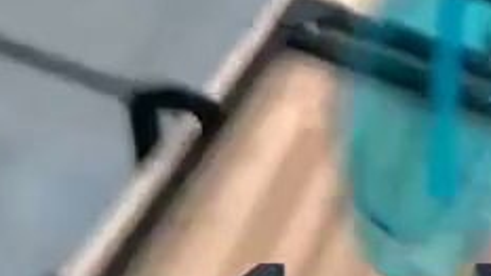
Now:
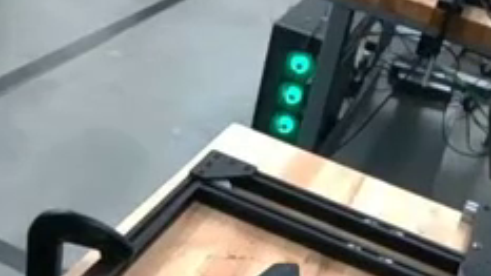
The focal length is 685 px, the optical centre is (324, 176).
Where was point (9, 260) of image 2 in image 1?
[113, 91]
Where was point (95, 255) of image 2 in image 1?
[194, 122]
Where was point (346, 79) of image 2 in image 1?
out of view
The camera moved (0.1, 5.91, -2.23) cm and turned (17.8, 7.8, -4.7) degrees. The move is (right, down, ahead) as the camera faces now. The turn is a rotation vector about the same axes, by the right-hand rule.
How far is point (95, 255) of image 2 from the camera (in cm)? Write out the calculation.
In image 1: (194, 122)
Lens distortion: small
With the camera's turn undone = (194, 122) rotated by (-17.8, -7.8, 4.7) degrees = (86, 325)
Shift in y = 325 - 255 = 70 px
Pixels from centre = 325 - 176 = 149 px
Depth = (focal length × move down - pixels from centre × move ahead) / shift = (685 × 5.91 - 149 × (-2.23)) / 70 = (4048.35 - (-332.27)) / 70 = 4380.62 / 70 = 62.6 cm
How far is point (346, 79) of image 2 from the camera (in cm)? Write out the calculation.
In image 1: out of view, so can't triangulate
Estimated depth ≈ 242.5 cm
